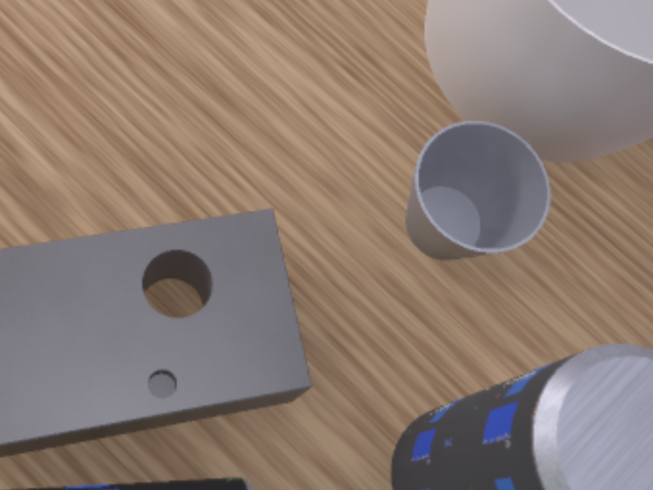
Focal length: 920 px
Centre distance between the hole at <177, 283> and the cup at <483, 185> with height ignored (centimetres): 12
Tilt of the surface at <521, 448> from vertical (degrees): 0
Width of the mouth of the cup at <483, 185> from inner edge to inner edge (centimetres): 5
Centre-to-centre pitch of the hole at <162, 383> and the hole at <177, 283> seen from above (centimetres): 4
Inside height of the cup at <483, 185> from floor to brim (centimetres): 4
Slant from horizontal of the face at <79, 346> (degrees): 0
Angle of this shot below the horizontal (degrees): 69
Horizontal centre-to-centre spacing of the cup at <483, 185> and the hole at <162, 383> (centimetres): 14
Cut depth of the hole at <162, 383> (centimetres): 1
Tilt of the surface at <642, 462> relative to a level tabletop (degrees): 0
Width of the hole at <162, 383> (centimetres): 1
